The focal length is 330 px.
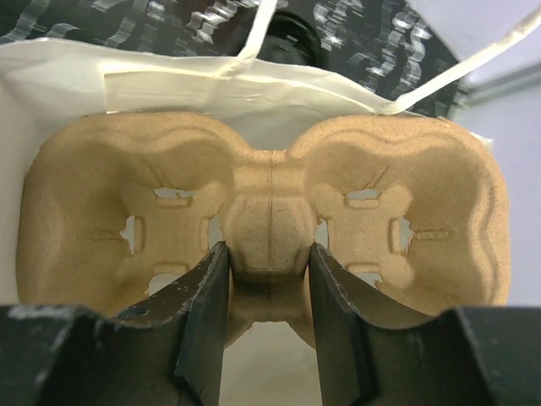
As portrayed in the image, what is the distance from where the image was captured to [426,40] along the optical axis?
0.539 metres

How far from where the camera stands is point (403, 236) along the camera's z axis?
7.19 inches

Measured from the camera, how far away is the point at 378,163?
0.157 m

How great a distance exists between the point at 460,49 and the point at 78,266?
2.131 feet

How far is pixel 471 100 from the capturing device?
598 mm

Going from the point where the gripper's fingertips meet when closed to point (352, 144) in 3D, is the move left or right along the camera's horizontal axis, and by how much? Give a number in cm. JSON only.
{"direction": "right", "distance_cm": 3.7}

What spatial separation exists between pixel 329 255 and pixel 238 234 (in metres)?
0.038

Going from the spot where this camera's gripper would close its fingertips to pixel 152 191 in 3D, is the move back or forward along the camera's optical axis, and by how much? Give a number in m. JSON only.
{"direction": "forward", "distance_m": 0.025}

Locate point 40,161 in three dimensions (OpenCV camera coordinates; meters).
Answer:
(-0.099, -0.019, 0.139)

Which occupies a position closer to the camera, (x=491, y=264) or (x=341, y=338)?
(x=341, y=338)

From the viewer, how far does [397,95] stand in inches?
19.93

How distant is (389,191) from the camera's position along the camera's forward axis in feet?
0.585

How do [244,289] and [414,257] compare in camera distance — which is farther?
[414,257]

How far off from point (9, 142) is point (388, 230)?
17.8cm

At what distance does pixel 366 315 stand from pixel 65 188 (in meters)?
0.139

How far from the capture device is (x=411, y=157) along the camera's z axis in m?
0.153

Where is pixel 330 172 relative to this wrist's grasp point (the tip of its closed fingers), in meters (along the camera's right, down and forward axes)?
(0.030, -0.036, 0.015)

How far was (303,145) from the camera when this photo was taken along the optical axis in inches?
5.62

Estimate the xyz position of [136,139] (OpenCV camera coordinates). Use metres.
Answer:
(-0.060, -0.029, 0.144)

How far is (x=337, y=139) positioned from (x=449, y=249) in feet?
0.251

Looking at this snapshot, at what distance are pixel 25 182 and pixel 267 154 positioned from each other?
4.05 inches

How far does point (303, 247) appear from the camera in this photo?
13.9 centimetres

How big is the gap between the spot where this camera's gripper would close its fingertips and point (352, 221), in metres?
0.054

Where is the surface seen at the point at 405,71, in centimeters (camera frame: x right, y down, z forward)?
(20.6, -21.2, 51.6)

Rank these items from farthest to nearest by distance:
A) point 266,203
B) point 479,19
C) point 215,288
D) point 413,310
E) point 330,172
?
point 479,19 → point 330,172 → point 266,203 → point 215,288 → point 413,310

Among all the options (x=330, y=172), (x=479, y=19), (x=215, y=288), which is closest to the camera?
(x=215, y=288)
